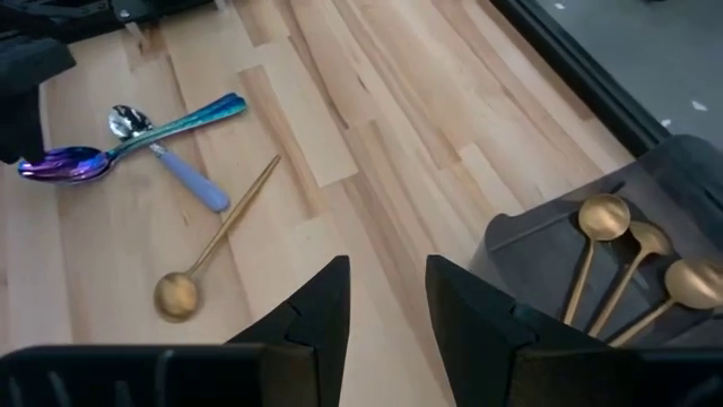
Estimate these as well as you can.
<question>Are the gripper fingertips closer than 13 cm to the dark tray bin seen at column 566, row 244?
[1] No [2] Yes</question>
<answer>[1] No</answer>
<question>On the wrist camera, does the arm need to shift up or down to be pointed dead at the loose gold spoon seen at column 177, row 295?
[1] up [2] down</question>
<answer>[2] down</answer>
<question>Is the pale-blue-handled spoon seen at column 170, row 158 leftward or rightward of the gripper?
[1] right [2] left</question>
<answer>[2] left</answer>
<question>Find the distance between the pale-blue-handled spoon seen at column 170, row 158 and the camera.
[1] 35.4 cm [2] 22.3 cm [3] 14.1 cm</question>
<answer>[1] 35.4 cm</answer>
<question>The loose gold spoon seen at column 177, row 295 sideways from the fingers: how far?
[1] 15.7 cm to the left [2] 15.7 cm to the right</question>
<answer>[1] 15.7 cm to the left</answer>
<question>Along the approach axis, how far is the loose gold spoon seen at column 177, row 295 ahead of the jaws?
[1] 15.4 cm [2] 3.1 cm [3] 9.0 cm [4] 5.3 cm</question>
<answer>[1] 15.4 cm</answer>
<question>Distance of the iridescent spoon seen at column 124, row 147 from the gripper fingertips?
[1] 75.0 cm [2] 35.5 cm</question>
<answer>[2] 35.5 cm</answer>
